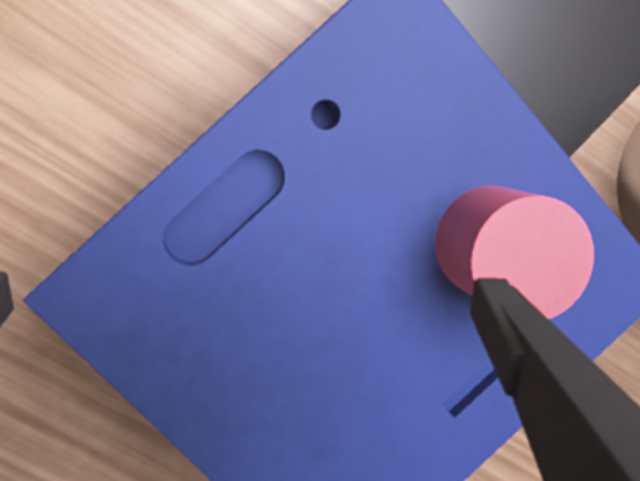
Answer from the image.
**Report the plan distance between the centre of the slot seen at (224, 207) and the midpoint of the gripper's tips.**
0.7 cm

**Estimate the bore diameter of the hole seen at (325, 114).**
0.9 cm

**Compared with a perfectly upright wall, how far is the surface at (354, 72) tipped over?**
90°

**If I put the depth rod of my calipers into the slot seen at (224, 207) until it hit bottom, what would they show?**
0.6 cm

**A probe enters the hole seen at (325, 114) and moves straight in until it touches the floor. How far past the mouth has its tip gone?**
1.2 cm

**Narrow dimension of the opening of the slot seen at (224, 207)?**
1.5 cm

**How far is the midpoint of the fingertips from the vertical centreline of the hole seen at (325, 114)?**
4.2 cm

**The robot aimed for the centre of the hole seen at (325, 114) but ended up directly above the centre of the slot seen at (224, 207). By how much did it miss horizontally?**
3.9 cm

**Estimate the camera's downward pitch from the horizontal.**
76°

